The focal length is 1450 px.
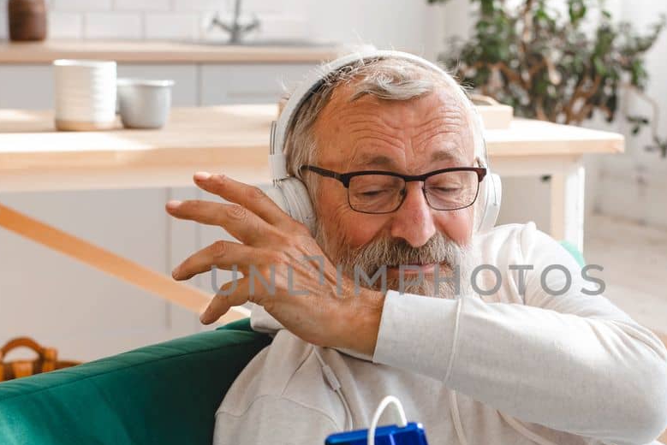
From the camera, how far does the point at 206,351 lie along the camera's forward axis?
5.54 ft

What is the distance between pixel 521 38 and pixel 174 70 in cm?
116

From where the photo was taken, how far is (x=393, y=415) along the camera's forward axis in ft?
5.30

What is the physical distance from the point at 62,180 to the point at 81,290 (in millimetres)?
2073

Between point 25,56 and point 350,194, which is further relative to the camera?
point 25,56

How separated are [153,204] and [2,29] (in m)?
1.04

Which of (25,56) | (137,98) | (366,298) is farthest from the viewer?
(25,56)

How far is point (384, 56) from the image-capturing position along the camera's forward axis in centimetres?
181

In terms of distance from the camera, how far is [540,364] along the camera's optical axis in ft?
4.98

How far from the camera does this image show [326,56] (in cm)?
469

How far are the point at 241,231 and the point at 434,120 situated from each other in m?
0.30

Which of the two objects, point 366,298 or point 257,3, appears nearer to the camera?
point 366,298

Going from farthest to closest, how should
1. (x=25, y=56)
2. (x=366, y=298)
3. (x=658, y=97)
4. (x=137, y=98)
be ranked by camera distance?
(x=658, y=97), (x=25, y=56), (x=137, y=98), (x=366, y=298)

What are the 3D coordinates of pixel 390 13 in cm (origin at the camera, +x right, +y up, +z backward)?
(23, 84, -584)

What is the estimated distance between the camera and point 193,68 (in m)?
4.61

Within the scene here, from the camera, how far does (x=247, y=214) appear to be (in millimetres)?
1583

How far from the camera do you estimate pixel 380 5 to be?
582 cm

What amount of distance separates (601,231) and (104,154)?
3.13 meters

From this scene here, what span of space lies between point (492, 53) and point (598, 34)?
15.2 inches

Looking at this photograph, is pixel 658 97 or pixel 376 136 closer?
pixel 376 136

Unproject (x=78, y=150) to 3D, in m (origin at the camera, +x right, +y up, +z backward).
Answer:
(-0.44, 0.12, -2.51)

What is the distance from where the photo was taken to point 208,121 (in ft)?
10.1

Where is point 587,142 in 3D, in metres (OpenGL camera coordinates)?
(0.52, 0.16, -2.94)
